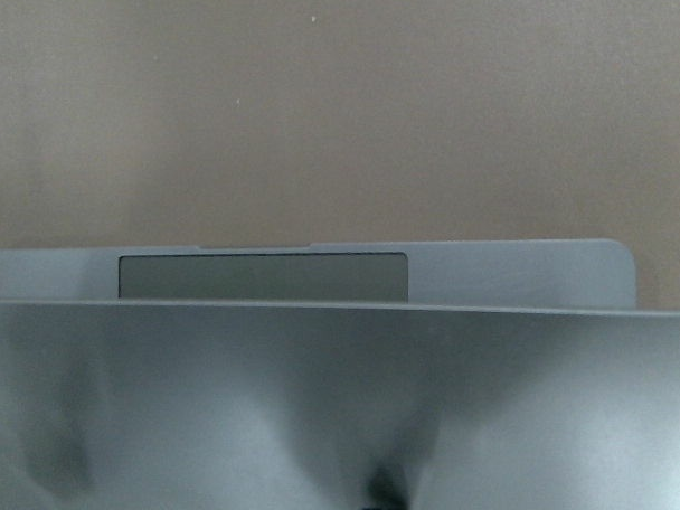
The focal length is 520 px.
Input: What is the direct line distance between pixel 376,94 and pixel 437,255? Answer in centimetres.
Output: 7.7
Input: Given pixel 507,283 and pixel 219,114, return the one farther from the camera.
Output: pixel 219,114
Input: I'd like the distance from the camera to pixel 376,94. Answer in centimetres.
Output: 23.1
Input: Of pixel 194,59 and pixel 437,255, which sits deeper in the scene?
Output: pixel 194,59
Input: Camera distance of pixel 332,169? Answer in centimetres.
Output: 23.4
